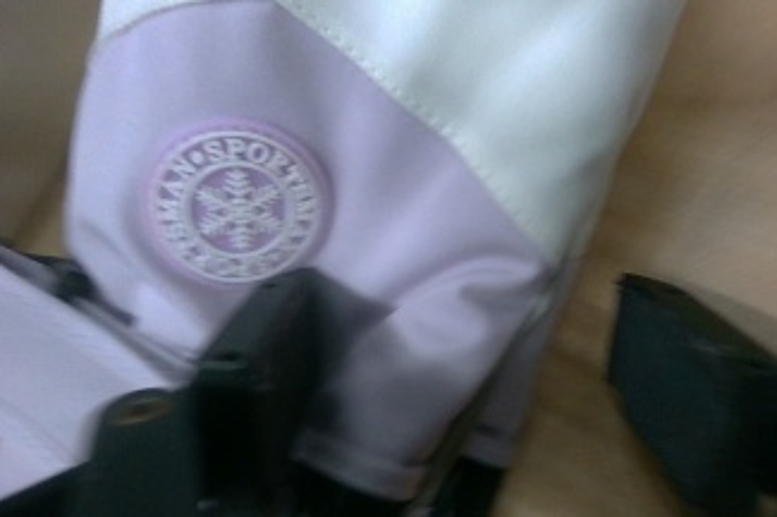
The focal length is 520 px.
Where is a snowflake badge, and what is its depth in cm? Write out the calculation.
Pixel: (235, 190)
Edges: (149, 204), (326, 204)
Apparent size = 326 - 149 = 177 px
Actual size: about 3.5 cm
Distance = focal length * actual size / apparent size = 520 * 3.5 / 177 = 10.3 cm
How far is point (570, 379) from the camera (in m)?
0.113
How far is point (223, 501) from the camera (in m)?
0.071
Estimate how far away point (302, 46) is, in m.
0.090
